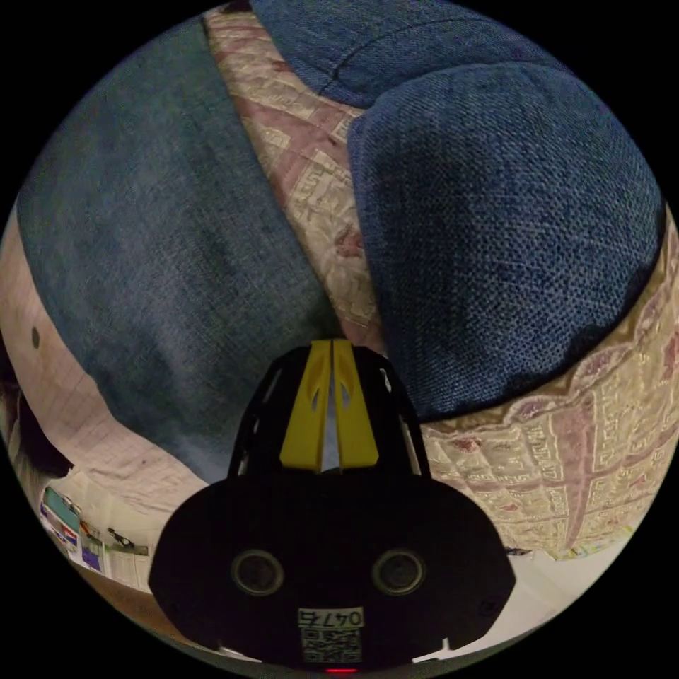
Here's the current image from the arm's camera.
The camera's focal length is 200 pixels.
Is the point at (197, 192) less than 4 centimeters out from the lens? no
